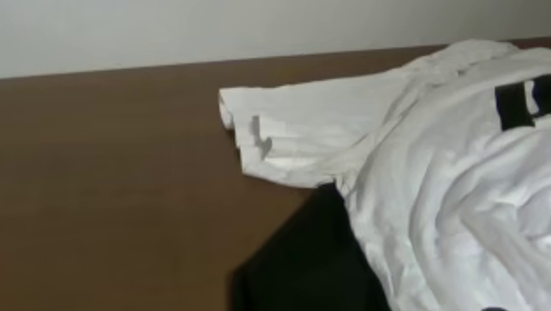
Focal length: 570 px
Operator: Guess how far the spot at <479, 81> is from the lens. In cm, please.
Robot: 50.6 cm.
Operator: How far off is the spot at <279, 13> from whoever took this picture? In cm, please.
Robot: 60.5 cm.
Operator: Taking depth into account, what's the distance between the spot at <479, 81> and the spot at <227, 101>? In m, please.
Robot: 0.218 m.
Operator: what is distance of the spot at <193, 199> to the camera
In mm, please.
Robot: 407 mm.
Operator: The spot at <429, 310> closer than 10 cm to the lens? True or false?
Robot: False.
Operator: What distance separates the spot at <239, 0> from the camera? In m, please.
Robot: 0.590 m.
